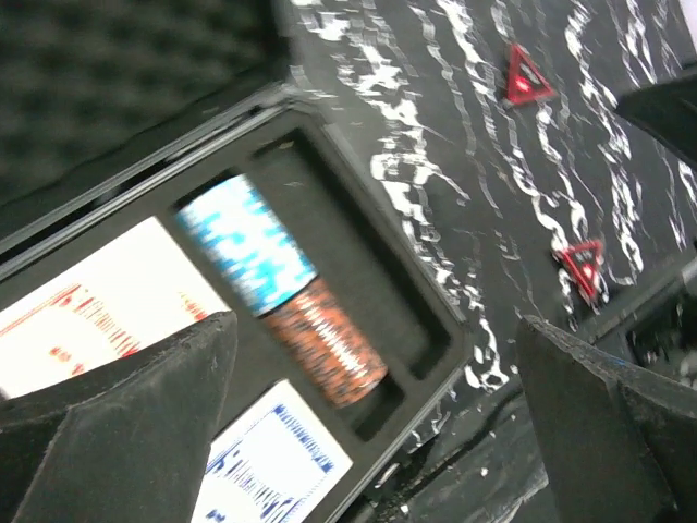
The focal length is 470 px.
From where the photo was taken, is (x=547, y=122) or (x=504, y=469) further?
(x=547, y=122)

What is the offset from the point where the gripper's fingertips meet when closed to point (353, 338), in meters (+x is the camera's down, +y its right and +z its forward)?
(0.024, -0.005, 0.119)

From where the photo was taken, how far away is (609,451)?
0.278ft

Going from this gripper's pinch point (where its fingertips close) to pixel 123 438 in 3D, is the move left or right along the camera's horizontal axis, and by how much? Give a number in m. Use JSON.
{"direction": "left", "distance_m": 0.049}

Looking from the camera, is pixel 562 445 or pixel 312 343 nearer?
pixel 562 445

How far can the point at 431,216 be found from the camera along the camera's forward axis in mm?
379

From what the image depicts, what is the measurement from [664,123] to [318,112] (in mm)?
196

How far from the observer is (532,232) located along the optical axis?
1.394 feet

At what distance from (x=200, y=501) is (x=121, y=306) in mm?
101

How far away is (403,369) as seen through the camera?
0.963ft

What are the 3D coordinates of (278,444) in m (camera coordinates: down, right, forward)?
(0.096, -0.036, 0.249)

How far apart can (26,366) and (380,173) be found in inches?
9.86

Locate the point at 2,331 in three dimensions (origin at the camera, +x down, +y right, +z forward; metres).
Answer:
(0.030, -0.146, 0.208)

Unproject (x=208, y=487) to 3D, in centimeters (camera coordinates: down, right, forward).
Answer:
(11.0, -6.8, 23.3)

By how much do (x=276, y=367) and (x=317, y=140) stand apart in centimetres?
13.6

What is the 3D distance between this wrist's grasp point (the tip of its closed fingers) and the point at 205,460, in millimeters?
61

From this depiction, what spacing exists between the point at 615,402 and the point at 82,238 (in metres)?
0.230

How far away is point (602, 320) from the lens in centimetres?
45.5

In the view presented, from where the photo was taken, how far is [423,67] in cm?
39.1

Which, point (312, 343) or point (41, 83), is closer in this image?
point (41, 83)

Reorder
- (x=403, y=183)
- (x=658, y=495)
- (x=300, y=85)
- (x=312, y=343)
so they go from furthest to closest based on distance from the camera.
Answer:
(x=403, y=183), (x=300, y=85), (x=312, y=343), (x=658, y=495)

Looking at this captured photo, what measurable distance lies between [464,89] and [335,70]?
0.123m

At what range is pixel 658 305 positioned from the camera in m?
0.493

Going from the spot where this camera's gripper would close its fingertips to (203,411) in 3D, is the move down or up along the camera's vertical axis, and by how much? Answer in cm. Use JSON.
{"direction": "down", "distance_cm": 2.0}

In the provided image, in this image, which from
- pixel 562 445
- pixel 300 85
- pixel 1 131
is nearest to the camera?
pixel 562 445

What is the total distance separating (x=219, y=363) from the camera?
137mm

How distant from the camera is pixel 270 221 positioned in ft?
0.839
